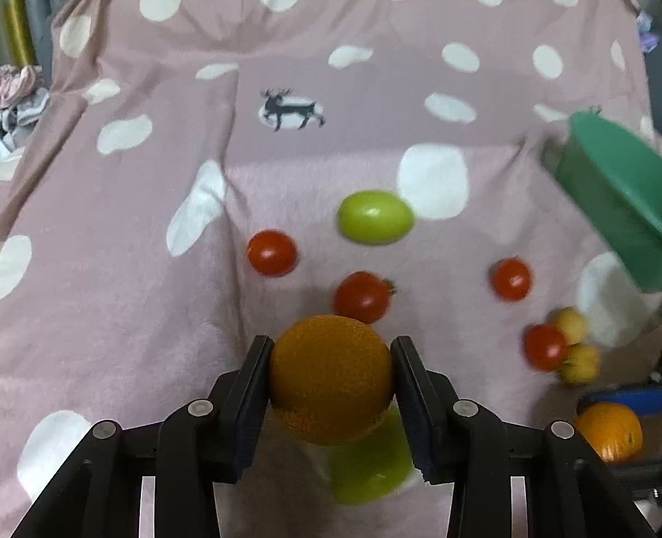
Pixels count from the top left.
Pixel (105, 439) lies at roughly 60 mm from the camera.
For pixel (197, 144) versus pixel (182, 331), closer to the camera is pixel (182, 331).
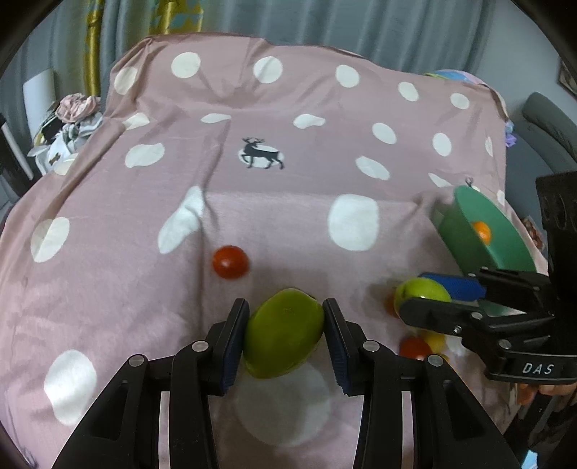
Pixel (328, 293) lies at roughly 193 mm from the camera.
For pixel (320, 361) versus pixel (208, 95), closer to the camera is pixel (320, 361).
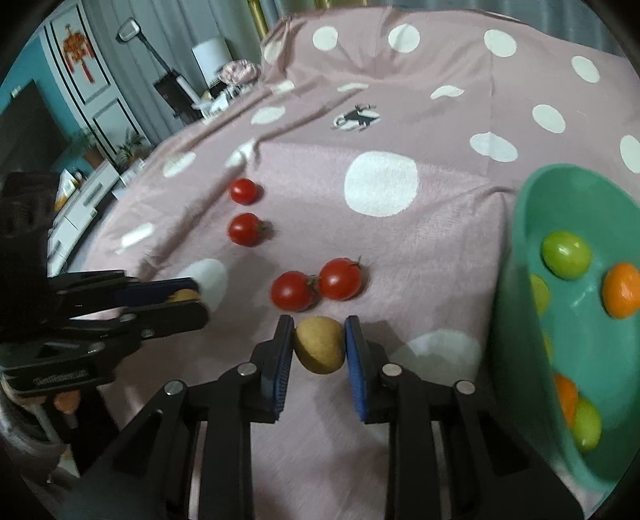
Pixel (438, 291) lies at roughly 134 mm from the camera.
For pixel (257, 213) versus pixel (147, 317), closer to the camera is pixel (147, 317).
